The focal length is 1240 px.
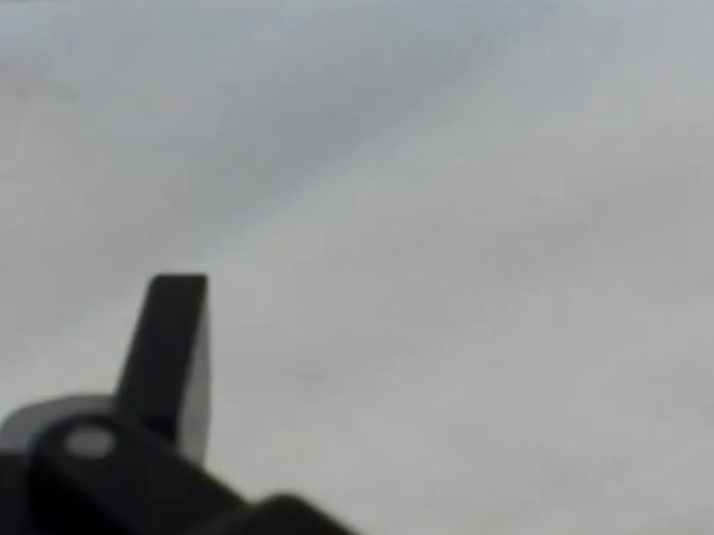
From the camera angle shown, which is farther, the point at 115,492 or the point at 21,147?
the point at 21,147

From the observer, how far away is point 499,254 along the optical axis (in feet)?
1.030

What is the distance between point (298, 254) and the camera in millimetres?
312

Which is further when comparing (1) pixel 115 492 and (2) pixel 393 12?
(2) pixel 393 12

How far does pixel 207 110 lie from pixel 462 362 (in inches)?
3.97

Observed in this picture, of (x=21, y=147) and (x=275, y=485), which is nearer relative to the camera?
(x=21, y=147)

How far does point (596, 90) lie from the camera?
28.7 cm

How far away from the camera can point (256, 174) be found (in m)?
0.297

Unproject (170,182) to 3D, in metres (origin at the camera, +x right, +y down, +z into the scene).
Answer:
(-0.045, -0.021, 0.297)

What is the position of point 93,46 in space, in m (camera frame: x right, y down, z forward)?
(-0.060, -0.050, 0.275)

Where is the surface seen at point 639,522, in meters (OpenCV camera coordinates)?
(0.083, 0.075, 0.374)

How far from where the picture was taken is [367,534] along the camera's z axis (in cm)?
37.3

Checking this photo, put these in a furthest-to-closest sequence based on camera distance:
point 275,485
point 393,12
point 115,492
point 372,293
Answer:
point 275,485, point 372,293, point 393,12, point 115,492

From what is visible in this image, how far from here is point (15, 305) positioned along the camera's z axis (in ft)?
1.043

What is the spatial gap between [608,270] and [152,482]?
224 millimetres

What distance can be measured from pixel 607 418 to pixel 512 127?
9.9 centimetres

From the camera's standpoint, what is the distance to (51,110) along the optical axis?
0.933ft

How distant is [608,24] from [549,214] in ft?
0.170

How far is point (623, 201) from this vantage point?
0.306 metres

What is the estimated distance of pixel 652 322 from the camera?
1.078 ft

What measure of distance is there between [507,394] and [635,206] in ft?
0.220

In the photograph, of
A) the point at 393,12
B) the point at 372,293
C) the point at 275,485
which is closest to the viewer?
the point at 393,12

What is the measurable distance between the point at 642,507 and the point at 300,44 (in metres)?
0.180
